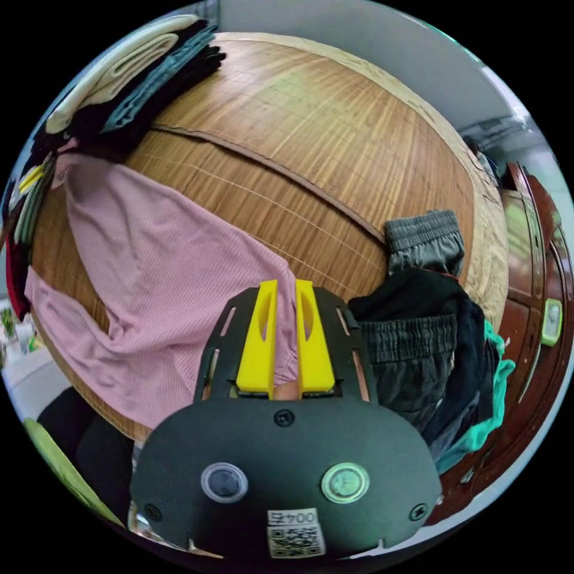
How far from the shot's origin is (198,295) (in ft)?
0.817

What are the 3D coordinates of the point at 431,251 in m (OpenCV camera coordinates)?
(0.323, -0.092, 0.285)

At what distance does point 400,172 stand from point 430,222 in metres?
0.140

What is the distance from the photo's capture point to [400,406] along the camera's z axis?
169 millimetres

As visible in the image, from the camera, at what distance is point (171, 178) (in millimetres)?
222

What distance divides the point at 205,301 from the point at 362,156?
0.424 m

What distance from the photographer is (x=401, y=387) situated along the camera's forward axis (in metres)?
0.179

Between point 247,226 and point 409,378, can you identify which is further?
point 247,226

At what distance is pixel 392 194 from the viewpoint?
28.8 cm

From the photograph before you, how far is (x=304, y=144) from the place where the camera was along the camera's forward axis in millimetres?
248

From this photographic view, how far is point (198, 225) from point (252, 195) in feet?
0.338

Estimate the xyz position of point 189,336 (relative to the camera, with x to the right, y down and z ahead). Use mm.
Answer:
(-161, 71, 239)

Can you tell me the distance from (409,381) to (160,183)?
1.736 feet

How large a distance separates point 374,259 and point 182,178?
397 millimetres

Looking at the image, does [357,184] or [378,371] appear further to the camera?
[357,184]

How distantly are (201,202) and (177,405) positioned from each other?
0.399 metres

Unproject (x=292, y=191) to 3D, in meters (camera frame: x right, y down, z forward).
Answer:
(0.007, -0.176, 0.259)

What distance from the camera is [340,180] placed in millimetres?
268

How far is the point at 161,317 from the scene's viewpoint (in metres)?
0.240

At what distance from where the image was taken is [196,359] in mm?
249
